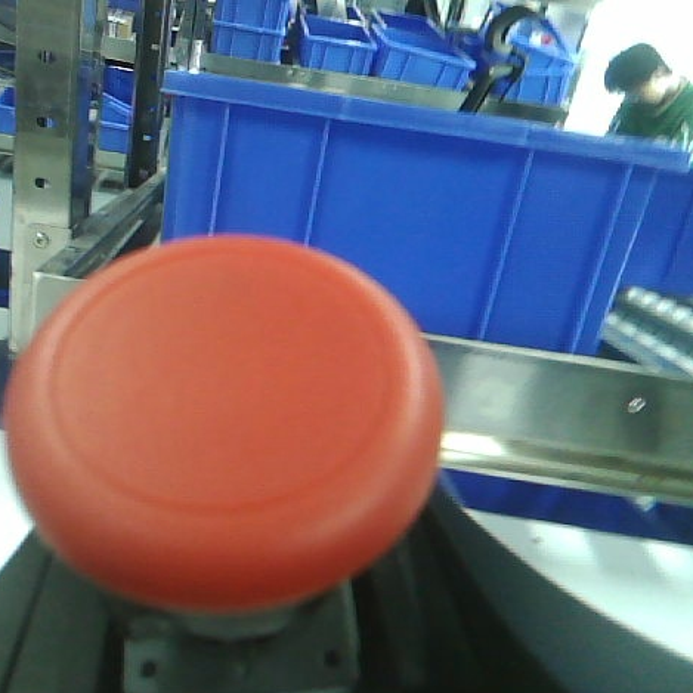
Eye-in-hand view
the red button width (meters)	0.04
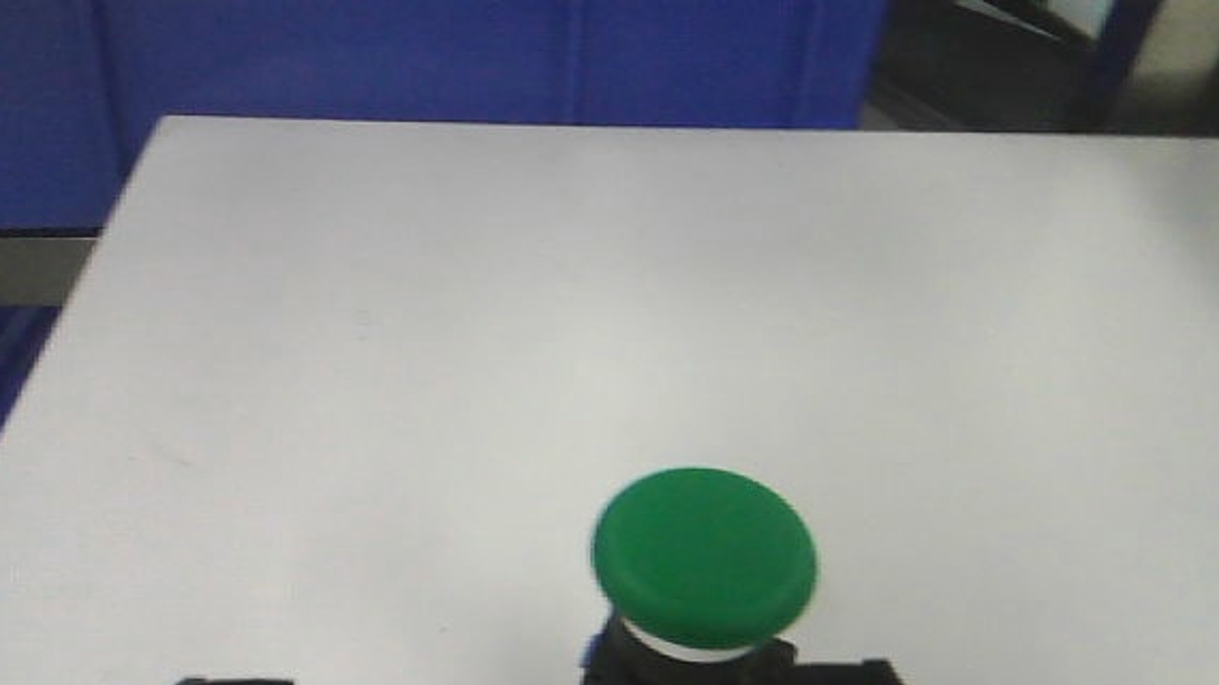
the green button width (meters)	0.04
